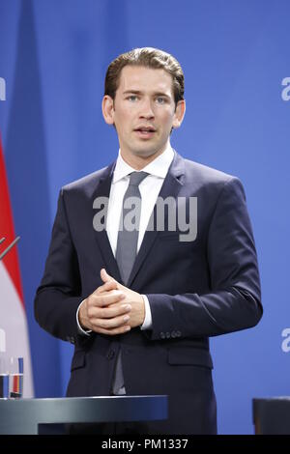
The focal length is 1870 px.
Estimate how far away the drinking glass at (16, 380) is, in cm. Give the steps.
Opposite edges: (16, 357), (16, 398)
Actual span ≈ 10.1 cm
Span in pixels = 398 - 357 = 41 px
Depth = focal length × actual span / span in pixels = 1870 × 10.1 / 41 = 460.7 cm
